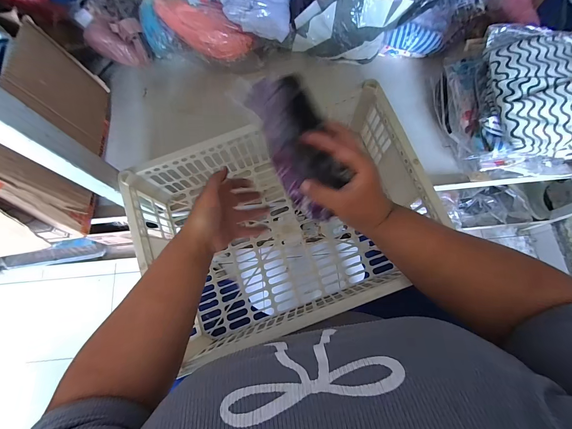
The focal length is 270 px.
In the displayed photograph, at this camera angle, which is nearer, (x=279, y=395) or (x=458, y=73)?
(x=279, y=395)

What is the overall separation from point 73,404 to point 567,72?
32.23 inches

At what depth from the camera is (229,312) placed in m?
0.494

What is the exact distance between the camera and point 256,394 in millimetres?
197

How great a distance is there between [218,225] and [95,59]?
0.566 meters

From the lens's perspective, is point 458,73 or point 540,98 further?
point 458,73

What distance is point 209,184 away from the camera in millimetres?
382

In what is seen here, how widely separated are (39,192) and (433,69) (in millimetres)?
828

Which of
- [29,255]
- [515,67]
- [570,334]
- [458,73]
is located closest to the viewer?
[570,334]

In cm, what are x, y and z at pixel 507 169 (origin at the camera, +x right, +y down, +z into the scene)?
(42.8, -8.7, 53.0)

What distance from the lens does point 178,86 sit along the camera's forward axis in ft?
2.234

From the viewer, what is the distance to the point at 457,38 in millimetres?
674

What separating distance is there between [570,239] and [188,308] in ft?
4.246

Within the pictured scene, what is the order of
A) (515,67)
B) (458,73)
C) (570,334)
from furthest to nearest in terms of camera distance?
(458,73)
(515,67)
(570,334)

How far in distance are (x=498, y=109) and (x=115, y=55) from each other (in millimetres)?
790

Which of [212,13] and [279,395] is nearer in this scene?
[279,395]

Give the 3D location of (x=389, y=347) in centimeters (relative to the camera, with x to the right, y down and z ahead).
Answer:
(9.1, 11.6, 23.9)

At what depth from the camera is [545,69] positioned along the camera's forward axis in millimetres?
466

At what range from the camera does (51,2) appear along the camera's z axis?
56.5cm

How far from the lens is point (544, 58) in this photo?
0.471m

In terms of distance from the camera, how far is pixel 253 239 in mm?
526

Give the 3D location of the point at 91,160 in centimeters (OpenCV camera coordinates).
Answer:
(-26.7, -7.3, 37.6)

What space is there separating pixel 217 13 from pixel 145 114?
285mm
